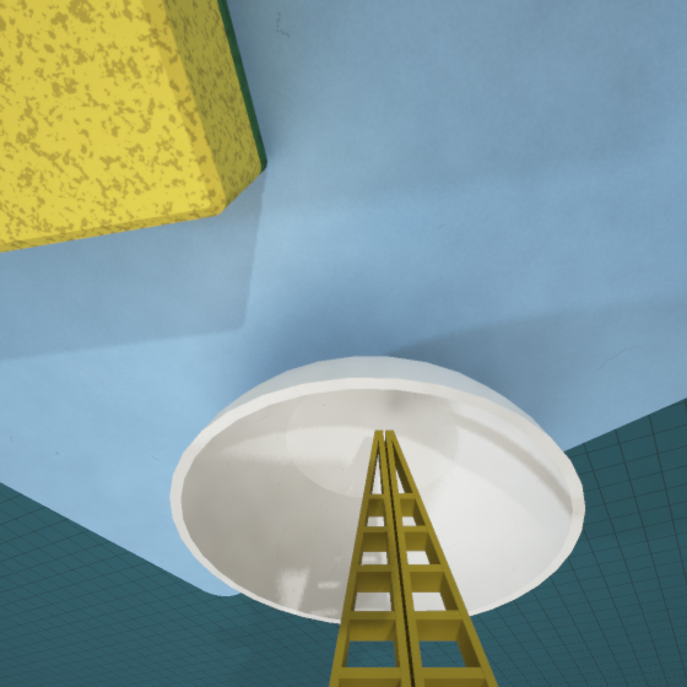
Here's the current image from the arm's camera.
Is the bowl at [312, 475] within 23 mm of the gripper's line of approach? True or false? -> False
Is the point at [180, 404] within 50 mm of the gripper's line of approach? True or false? -> False
Is the point at [288, 27] within 50 mm of the gripper's line of approach? True or false? -> False
on the wrist cam picture how far up or down is the point at [12, 471] from where the fingers aim -> Down 42 mm
46 mm forward along the gripper axis — would that still leave it short of the point at [12, 471]? True or false? -> False
Would a 30 mm advance of the TCP along its approach vector fall short of the point at [180, 404]? True or false? -> False
How far does the hand need to go straight ahead to be even with the bowl? -> About 13 mm
